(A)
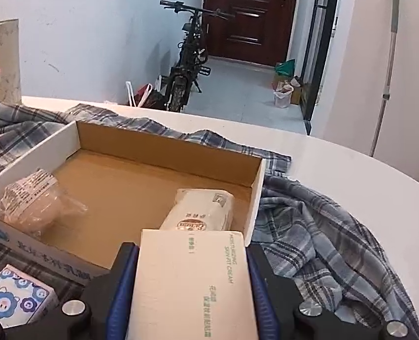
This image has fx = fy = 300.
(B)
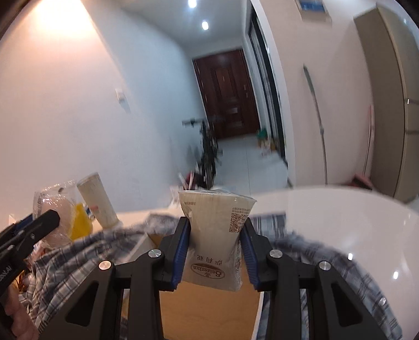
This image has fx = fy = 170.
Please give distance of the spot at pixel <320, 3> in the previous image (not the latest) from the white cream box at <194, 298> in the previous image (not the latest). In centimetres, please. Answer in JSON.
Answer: {"answer_cm": 291}
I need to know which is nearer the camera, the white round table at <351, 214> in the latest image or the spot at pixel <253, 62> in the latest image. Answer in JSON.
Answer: {"answer": "white round table at <351, 214> in the latest image"}
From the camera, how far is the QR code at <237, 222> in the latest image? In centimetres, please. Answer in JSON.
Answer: {"answer_cm": 10}
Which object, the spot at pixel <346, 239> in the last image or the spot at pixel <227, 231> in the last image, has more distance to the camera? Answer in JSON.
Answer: {"answer": "spot at pixel <346, 239> in the last image"}
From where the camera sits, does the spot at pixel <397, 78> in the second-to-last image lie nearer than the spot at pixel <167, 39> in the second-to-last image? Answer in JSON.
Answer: {"answer": true}
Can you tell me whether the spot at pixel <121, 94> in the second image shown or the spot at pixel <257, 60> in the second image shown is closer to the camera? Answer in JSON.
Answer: {"answer": "spot at pixel <121, 94> in the second image shown"}
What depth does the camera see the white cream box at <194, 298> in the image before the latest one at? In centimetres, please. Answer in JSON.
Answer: {"answer_cm": 9}
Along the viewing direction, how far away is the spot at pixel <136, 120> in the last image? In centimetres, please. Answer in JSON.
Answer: {"answer_cm": 133}
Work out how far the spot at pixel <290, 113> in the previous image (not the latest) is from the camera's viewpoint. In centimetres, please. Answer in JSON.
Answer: {"answer_cm": 265}
